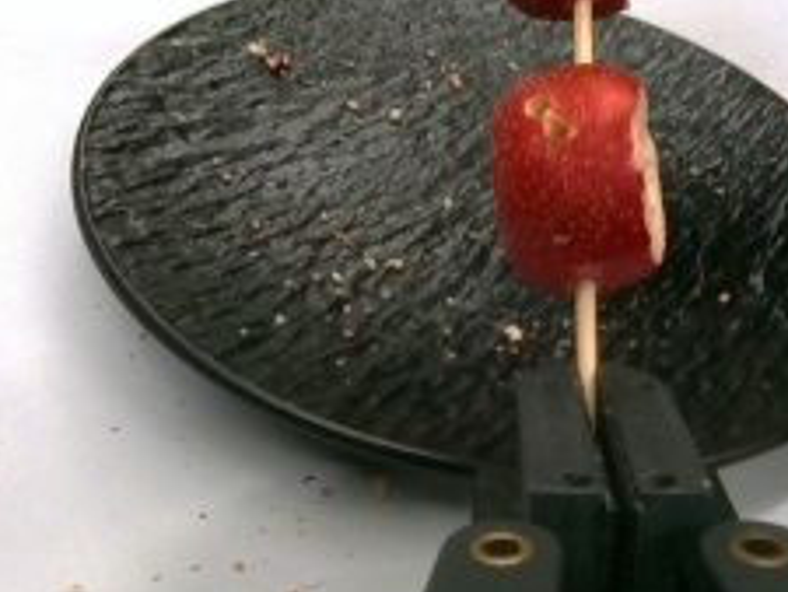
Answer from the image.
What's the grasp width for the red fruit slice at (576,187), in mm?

20 millimetres

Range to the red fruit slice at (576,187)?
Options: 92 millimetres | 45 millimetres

92 millimetres

